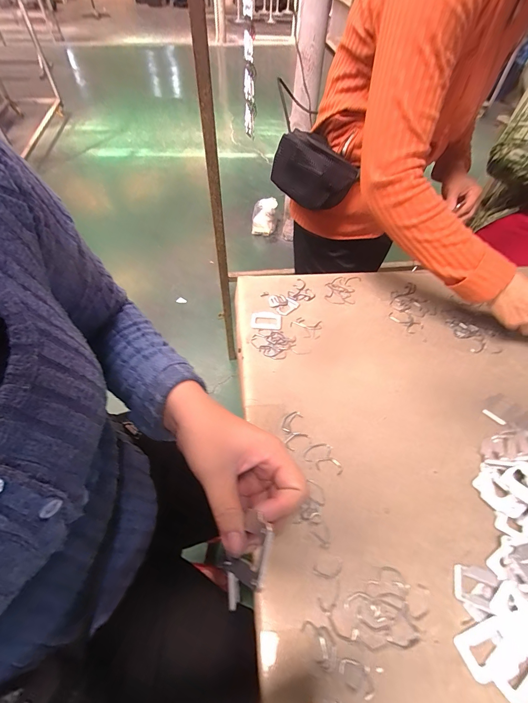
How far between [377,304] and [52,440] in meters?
0.54

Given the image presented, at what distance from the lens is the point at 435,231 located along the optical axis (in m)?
0.44

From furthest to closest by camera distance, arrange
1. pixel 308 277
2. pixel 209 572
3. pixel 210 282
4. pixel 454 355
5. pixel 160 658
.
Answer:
pixel 210 282 > pixel 308 277 > pixel 454 355 > pixel 209 572 > pixel 160 658

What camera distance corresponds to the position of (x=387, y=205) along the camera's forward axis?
446mm

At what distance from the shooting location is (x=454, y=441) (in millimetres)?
427

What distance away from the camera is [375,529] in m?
0.36

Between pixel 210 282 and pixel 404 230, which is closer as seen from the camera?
pixel 404 230

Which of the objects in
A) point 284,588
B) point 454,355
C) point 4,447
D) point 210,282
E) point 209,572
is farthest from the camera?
point 210,282

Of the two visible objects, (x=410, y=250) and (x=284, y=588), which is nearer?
(x=284, y=588)

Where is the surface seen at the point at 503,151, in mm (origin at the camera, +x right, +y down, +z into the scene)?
(620, -519, 806)

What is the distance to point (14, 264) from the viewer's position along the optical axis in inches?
7.26

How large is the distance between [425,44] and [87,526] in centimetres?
61.1

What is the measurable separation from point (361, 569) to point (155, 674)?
0.895 ft

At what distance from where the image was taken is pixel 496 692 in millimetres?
285

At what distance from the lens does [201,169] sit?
237.4 centimetres

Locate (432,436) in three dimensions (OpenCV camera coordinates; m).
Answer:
(0.233, 0.118, 0.431)

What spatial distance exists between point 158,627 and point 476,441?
0.48 meters

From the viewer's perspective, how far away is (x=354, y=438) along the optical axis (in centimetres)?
42.4

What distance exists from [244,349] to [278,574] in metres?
0.30

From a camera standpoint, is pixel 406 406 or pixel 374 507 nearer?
pixel 374 507

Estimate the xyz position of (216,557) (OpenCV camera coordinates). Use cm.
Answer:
(-7.0, 30.4, 45.9)

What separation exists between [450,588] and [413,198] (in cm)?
47.3

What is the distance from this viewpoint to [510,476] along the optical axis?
0.38 metres
